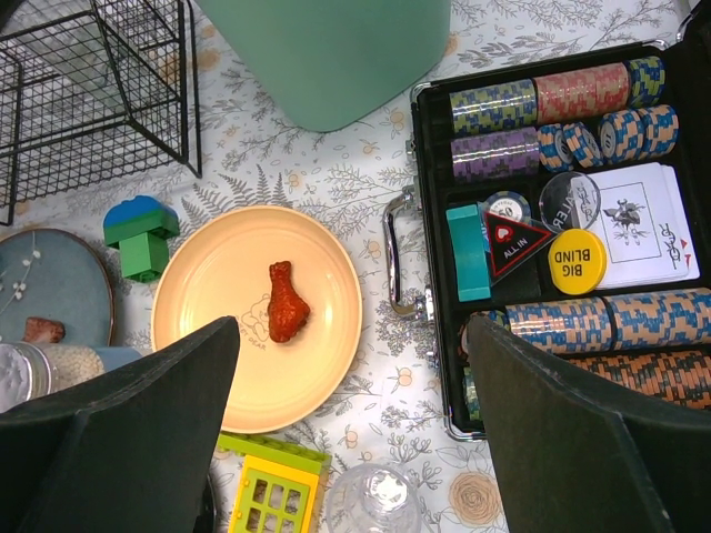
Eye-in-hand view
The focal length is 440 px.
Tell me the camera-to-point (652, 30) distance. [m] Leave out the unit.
0.383

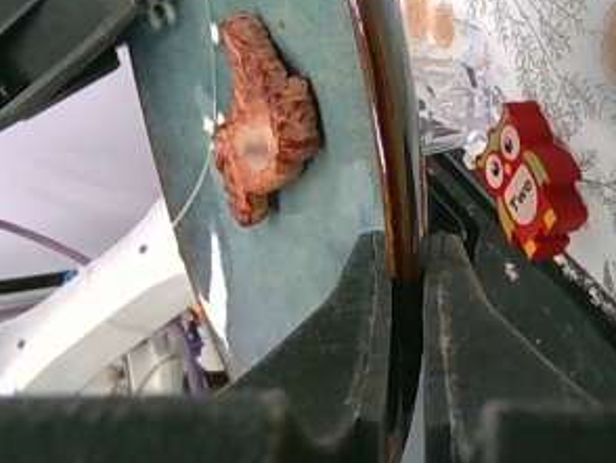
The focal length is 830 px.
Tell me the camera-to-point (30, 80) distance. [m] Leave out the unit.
0.292

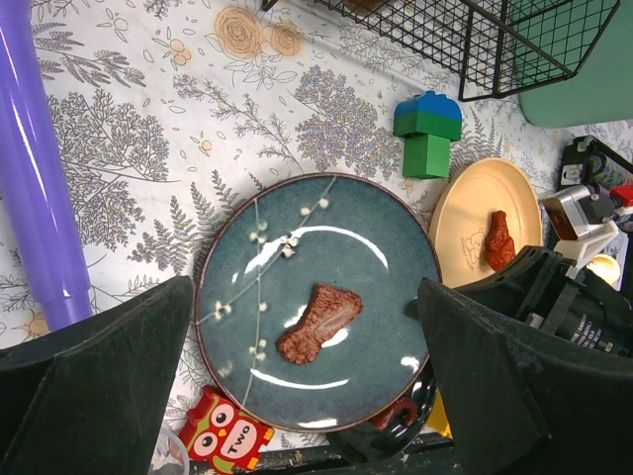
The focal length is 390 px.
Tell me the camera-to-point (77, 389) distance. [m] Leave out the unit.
0.077

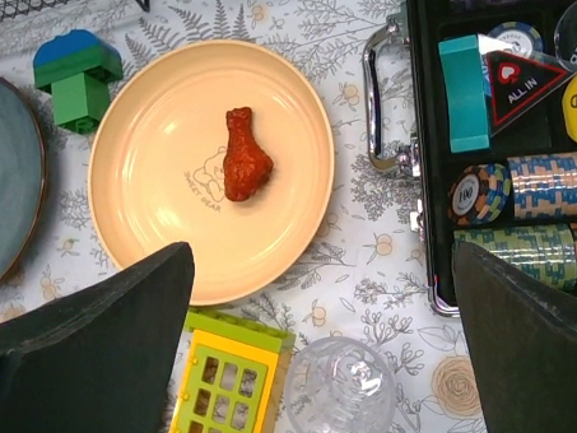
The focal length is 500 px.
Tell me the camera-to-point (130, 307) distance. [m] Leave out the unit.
0.107

